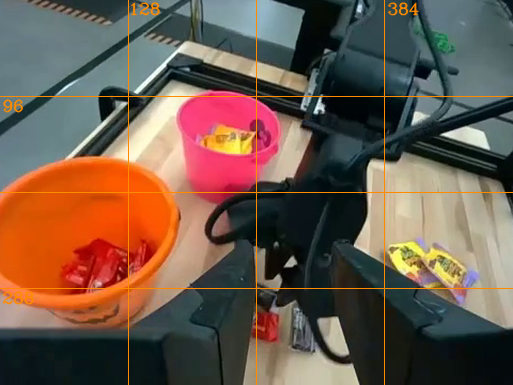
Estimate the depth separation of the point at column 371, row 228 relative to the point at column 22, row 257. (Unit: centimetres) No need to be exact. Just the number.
22
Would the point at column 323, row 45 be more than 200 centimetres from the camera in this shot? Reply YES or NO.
NO.
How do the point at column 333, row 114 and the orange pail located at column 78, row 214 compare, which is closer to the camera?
point at column 333, row 114
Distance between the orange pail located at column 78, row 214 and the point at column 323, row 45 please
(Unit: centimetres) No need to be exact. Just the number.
81
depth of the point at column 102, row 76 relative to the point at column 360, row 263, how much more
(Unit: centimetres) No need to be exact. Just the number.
204
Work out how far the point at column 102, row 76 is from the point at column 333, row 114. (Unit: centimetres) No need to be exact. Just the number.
220
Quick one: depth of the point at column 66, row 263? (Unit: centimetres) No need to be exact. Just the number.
39
